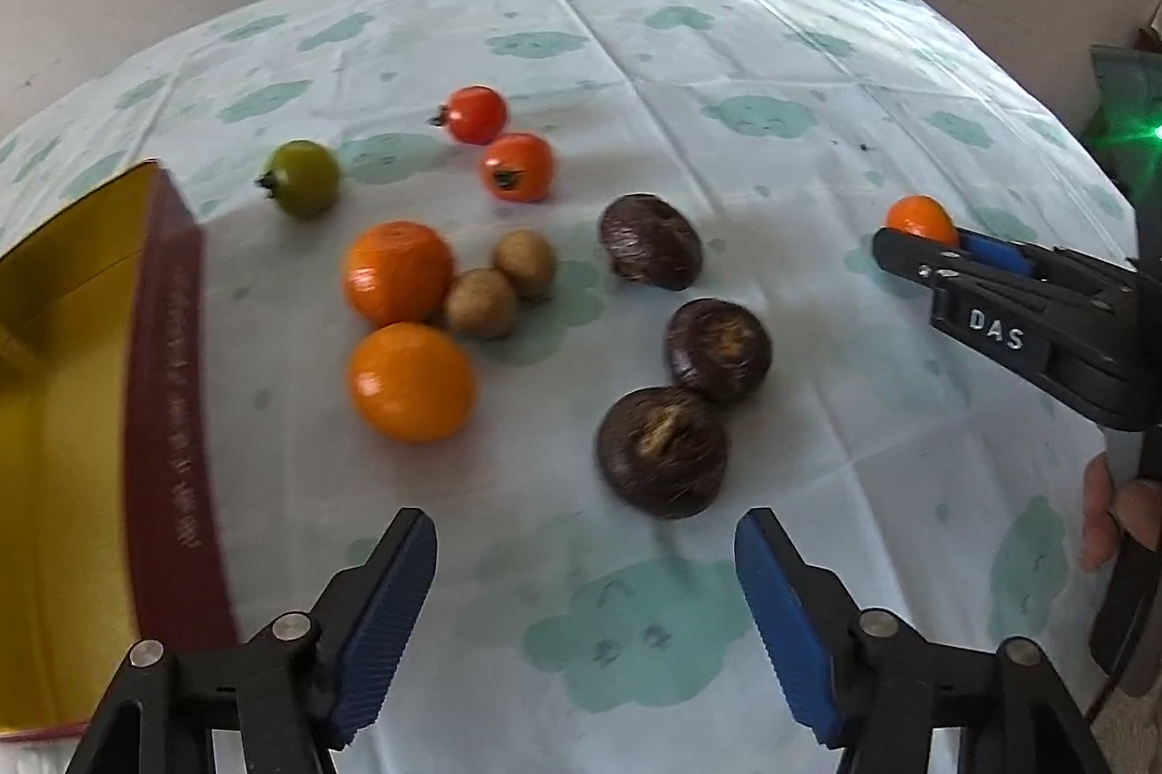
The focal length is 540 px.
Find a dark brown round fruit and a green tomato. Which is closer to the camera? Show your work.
Dark brown round fruit: pixel (662, 444), depth ≈ 15.0 cm
Green tomato: pixel (301, 177), depth ≈ 20.1 cm
Comparison: 15.0 < 20.1
Closer: dark brown round fruit
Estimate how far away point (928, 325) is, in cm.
20.4
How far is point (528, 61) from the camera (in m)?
0.30
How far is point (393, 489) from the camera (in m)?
0.16
